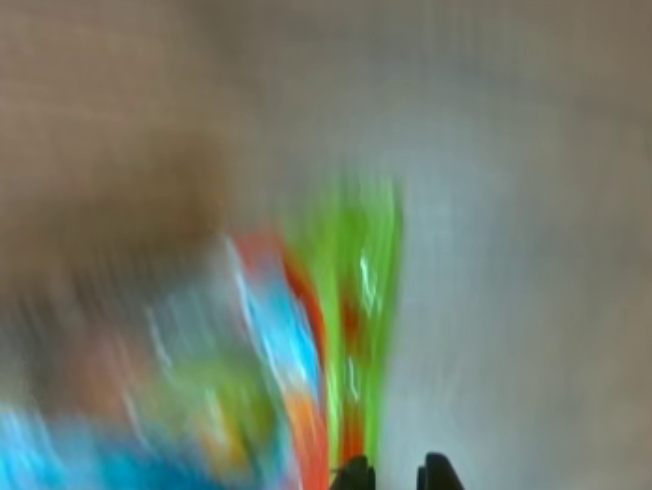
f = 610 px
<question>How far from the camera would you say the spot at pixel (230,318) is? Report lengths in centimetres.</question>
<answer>Approx. 13.4 centimetres</answer>
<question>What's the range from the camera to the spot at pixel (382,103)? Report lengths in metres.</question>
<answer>Approx. 0.145 metres</answer>
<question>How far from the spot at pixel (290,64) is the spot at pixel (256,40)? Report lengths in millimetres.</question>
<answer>Approx. 8 millimetres</answer>
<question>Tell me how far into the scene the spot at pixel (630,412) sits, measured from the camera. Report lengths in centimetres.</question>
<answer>Approx. 23.2 centimetres</answer>
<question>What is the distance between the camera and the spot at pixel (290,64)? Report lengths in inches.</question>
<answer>Approx. 5.2 inches</answer>
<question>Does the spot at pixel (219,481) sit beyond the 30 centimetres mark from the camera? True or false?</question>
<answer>False</answer>
